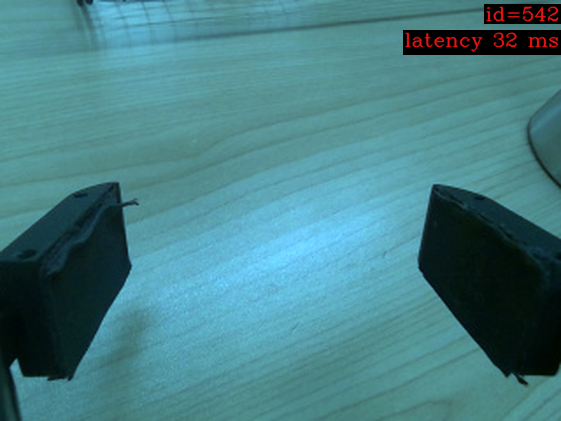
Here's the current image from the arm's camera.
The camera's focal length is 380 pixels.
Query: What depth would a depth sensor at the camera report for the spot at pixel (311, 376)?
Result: About 126 millimetres from the camera.
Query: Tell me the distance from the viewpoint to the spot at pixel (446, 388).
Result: About 135 millimetres.
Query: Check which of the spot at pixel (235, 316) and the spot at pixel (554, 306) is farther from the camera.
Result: My answer is the spot at pixel (235, 316).
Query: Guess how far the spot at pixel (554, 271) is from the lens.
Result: The depth is 69 millimetres.
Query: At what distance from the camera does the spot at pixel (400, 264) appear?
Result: The camera is 158 millimetres from the spot at pixel (400, 264).
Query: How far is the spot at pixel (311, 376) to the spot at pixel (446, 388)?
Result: I'd say 48 millimetres.
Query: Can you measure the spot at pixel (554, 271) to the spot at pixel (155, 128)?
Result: It's about 147 millimetres.
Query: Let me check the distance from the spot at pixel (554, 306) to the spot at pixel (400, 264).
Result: 87 millimetres or so.
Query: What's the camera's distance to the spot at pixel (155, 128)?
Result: Somewhere near 164 millimetres.
